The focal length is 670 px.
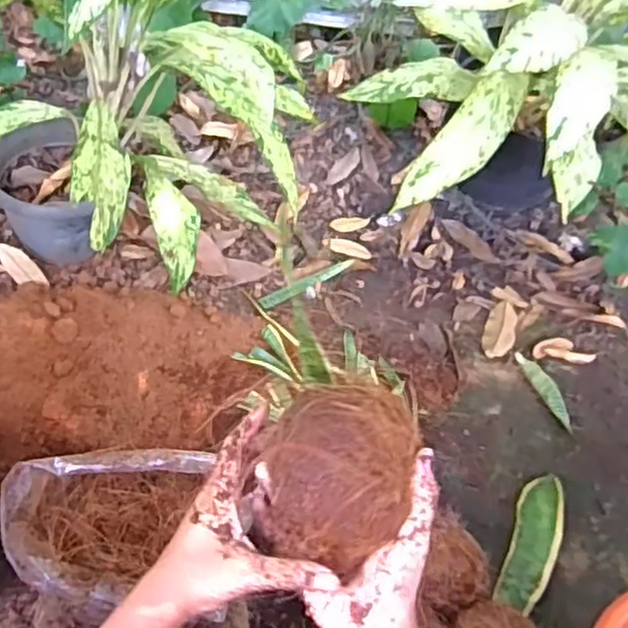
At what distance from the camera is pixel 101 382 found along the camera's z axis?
94.6 centimetres

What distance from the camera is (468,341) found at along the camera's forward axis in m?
1.189

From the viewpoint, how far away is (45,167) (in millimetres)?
1110

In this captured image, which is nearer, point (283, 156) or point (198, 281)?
point (283, 156)

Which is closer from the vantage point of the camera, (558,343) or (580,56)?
(580,56)

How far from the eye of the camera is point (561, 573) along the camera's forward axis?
94.2 cm

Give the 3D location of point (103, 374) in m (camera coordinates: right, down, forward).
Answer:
(-0.313, 0.089, 0.954)

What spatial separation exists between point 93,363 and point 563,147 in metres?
0.692

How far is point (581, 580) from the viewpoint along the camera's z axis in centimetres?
94.3

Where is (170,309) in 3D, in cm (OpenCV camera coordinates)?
(-23.9, -0.9, 107.5)

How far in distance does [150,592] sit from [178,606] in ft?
0.068

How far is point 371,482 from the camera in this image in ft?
1.404

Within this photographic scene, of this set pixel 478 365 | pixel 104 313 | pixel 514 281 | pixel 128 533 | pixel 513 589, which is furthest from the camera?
pixel 514 281

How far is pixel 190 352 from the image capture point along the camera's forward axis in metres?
1.033

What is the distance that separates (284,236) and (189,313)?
26.3cm

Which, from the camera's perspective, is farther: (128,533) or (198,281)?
(198,281)

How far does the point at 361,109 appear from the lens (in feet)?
4.586

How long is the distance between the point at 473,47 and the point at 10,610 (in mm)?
1134

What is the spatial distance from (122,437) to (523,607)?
527mm

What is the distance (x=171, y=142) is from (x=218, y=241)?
20.4 cm

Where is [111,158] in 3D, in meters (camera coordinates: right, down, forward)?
(-0.254, -0.195, 0.798)

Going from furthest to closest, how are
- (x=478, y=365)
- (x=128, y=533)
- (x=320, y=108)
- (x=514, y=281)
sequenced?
1. (x=320, y=108)
2. (x=514, y=281)
3. (x=478, y=365)
4. (x=128, y=533)

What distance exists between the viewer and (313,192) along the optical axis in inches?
52.22
